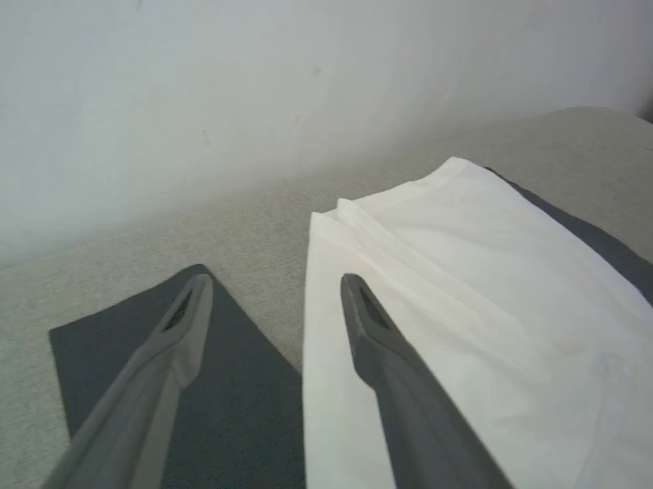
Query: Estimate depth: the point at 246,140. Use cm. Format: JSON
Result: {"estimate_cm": 34.9}
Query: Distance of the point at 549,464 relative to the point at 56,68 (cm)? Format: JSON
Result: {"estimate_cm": 40.4}
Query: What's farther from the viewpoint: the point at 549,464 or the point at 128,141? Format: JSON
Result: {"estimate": "point at 128,141"}
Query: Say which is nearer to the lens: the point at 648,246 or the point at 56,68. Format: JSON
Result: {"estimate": "point at 56,68"}
